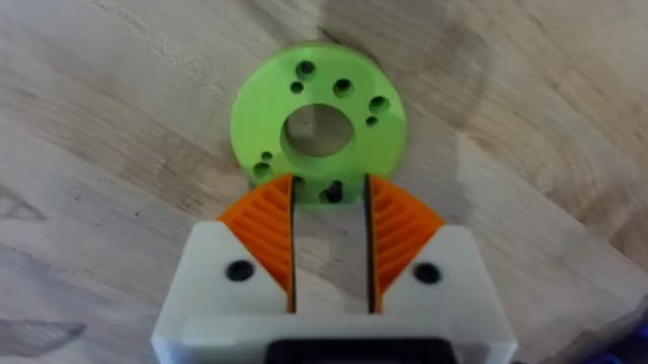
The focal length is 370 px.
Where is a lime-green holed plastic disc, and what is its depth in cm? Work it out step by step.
Pixel: (318, 72)
Opposite edges: (231, 124), (405, 124)
Apparent span = 405 - 231 = 174 px
Actual span ~ 8.7 cm
Depth = focal length * actual span / apparent span = 370 * 8.7 / 174 = 18.5 cm
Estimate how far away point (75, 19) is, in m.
0.177
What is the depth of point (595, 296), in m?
0.276
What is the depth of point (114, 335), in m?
0.288
